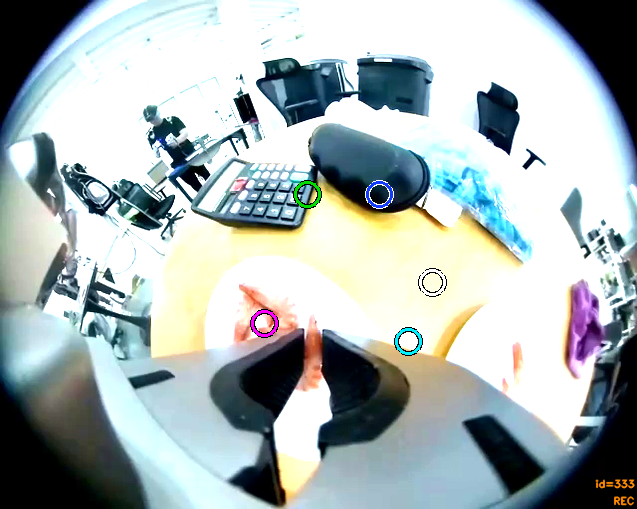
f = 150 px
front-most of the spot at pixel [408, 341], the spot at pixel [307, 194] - the spot at pixel [408, 341]
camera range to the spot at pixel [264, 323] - 11.4 cm
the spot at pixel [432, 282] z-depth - 11.4 cm
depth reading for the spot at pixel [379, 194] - 12.0 cm
